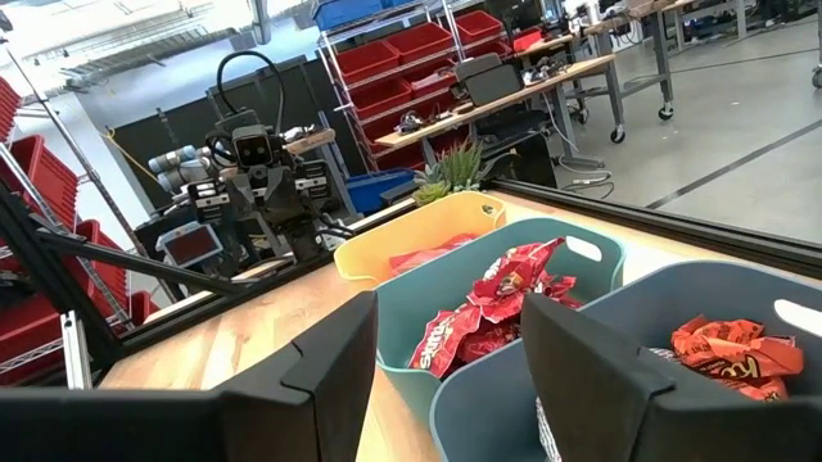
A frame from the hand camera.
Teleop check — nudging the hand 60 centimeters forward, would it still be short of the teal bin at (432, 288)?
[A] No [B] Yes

[A] No

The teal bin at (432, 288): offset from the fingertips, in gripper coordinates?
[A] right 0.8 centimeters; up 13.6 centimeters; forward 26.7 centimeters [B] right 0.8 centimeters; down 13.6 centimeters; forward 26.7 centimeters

[B] right 0.8 centimeters; down 13.6 centimeters; forward 26.7 centimeters

